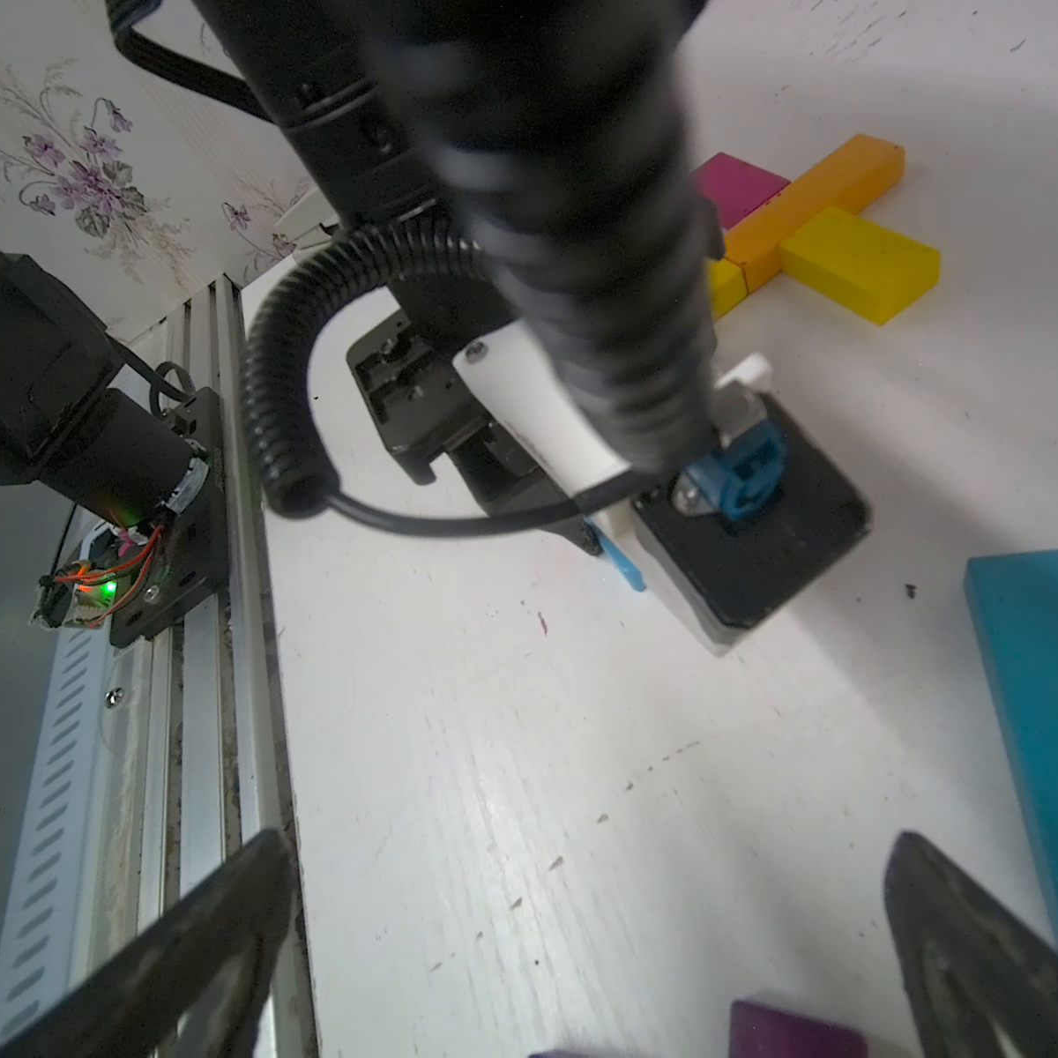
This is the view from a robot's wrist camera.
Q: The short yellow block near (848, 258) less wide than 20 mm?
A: No
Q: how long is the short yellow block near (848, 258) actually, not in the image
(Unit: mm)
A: Estimated 61 mm.
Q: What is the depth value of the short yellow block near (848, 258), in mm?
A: Looks like 248 mm.
